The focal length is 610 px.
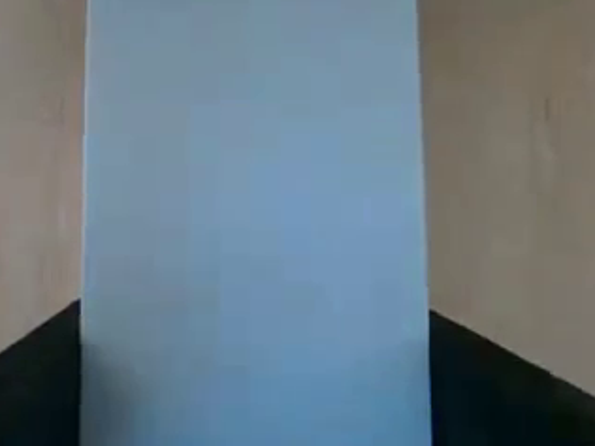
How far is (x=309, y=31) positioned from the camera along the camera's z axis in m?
0.091

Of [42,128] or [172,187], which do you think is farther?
[42,128]

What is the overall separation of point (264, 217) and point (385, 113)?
0.023 meters

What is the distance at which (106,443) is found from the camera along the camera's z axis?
80mm

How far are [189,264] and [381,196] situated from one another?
2.8 cm

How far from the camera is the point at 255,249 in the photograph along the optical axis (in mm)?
86

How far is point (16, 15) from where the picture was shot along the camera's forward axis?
14.5cm

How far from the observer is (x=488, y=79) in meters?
0.151

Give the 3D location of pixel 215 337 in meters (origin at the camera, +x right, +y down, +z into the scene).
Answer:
(-0.011, 0.016, 0.083)

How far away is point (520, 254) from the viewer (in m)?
0.139

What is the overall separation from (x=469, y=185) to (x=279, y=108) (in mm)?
67

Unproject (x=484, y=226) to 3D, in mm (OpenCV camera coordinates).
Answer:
(39, 1, 140)

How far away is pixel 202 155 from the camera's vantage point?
8.6cm

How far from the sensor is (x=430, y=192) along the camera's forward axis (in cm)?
14.0

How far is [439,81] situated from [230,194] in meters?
0.081

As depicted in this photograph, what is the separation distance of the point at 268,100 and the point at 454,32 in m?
0.080

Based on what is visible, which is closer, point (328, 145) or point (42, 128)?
point (328, 145)

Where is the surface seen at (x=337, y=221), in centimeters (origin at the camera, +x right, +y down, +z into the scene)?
(0.5, 0.0, 8.8)

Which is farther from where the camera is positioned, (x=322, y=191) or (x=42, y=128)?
(x=42, y=128)

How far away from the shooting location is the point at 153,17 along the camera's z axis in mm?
88

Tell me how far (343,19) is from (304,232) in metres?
0.032
